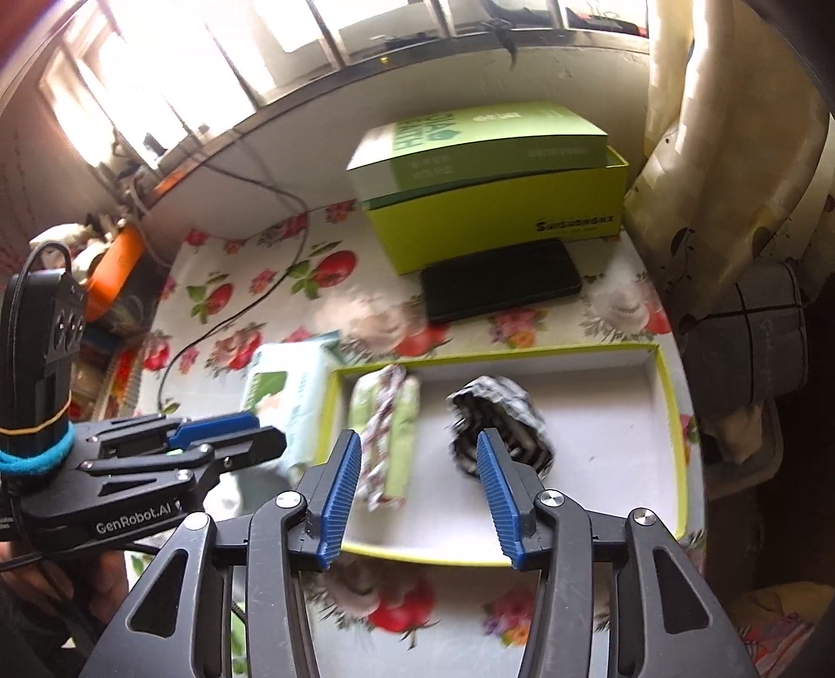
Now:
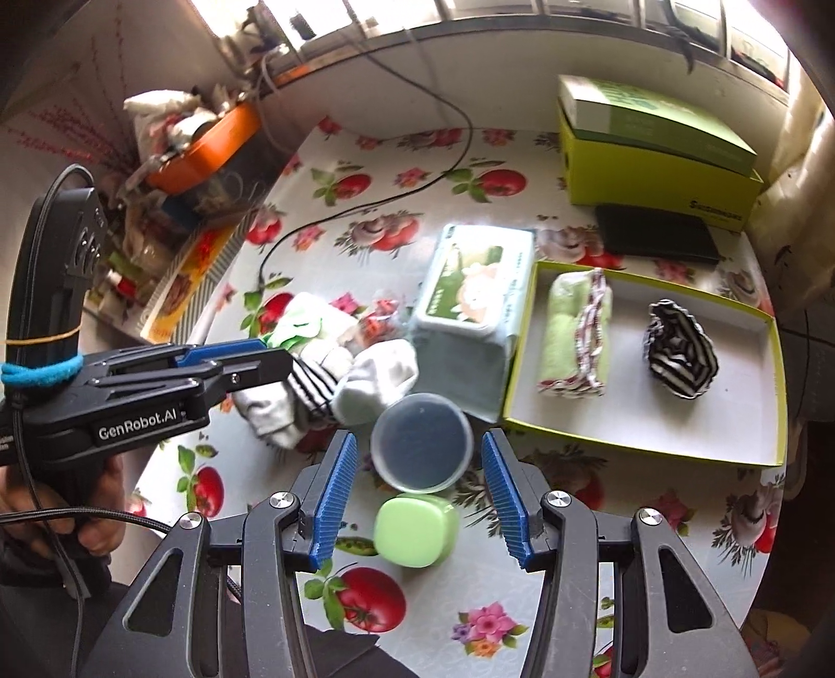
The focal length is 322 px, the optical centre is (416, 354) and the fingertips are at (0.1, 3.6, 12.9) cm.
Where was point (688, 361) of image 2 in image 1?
[512, 449]
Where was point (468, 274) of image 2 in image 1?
[261, 407]
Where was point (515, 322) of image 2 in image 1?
[302, 449]
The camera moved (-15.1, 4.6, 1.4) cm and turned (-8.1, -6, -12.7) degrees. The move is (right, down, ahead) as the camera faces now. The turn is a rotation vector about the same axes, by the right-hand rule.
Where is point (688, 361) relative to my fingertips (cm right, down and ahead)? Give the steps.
In image 1: (512, 449)
Lens distortion: too large to triangulate
Estimated depth ≈ 19.6 cm
Right of the camera ≈ 22.5 cm
Down from the camera ≈ 0.6 cm
From the fingertips = (right, down, depth) − fingertips = (22.5, 0.6, 19.6) − (0.1, 3.6, 12.9) = (22.4, -3.0, 6.7) cm
Would the fingertips close on that exact spot? no
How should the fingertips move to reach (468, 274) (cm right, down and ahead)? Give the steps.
In image 1: (261, 407)
Lens distortion: too large to triangulate
Estimated depth ≈ 24.9 cm
Right of the camera ≈ 4.1 cm
Down from the camera ≈ -6.4 cm
From the fingertips = (right, down, depth) − fingertips = (4.1, -6.4, 24.9) − (0.1, 3.6, 12.9) = (4.0, -10.0, 12.0) cm
Would the fingertips close on that exact spot? no
